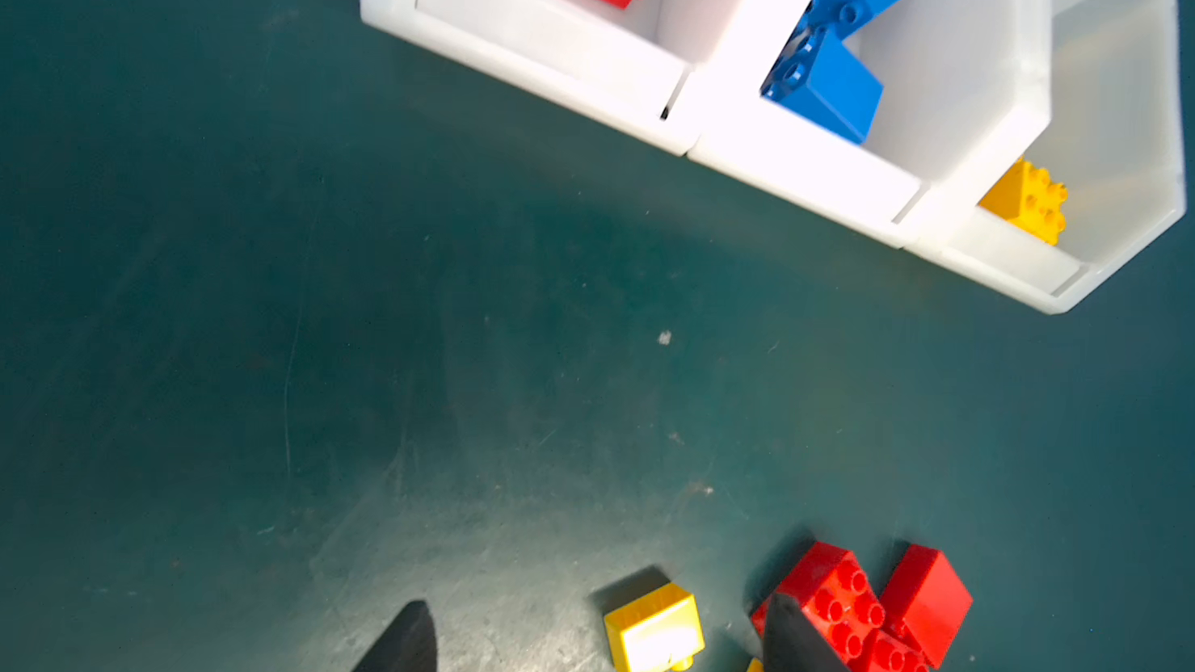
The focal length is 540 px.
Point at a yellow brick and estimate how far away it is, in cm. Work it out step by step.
Location: (653, 627)
Edges: (613, 660), (698, 617)
Size in the image = √((698 - 613)² + (660 - 617)²) = 95 px
Actual size ≈ 3.3 cm
Depth = focal length · actual size / size in the image = 540 · 3.3 / 95 = 18.8 cm
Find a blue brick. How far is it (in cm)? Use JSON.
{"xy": [820, 82], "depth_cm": 22.6}
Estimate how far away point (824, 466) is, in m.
0.25
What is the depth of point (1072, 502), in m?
0.32
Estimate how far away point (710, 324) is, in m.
0.23
